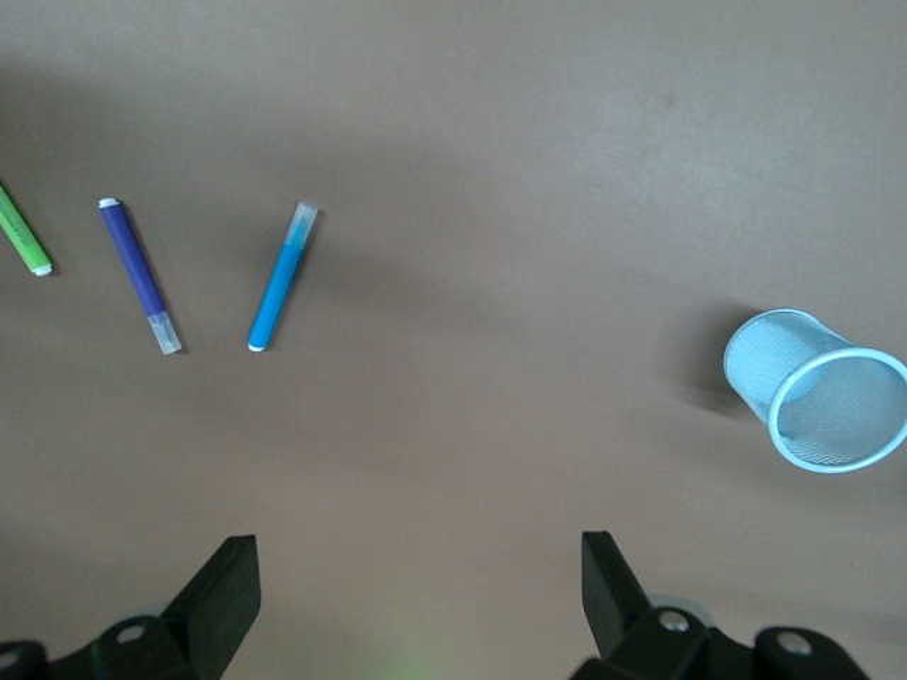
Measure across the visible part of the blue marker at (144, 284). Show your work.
Physical size ≈ 13.2 cm
Edge pixels: (107, 199), (173, 352)
Apparent size = √((173 - 107)² + (352 - 199)²) = 167 px
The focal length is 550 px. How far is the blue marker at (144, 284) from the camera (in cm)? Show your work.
Distance from the camera = focal length × physical size / apparent size = 550 × 13.2 / 167 = 43.5 cm
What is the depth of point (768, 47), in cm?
36.9
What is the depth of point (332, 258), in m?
0.441
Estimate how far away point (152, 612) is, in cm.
58.6
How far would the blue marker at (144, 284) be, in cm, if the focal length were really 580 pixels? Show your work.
Distance from the camera = focal length × physical size / apparent size = 580 × 13.2 / 167 = 45.8 cm
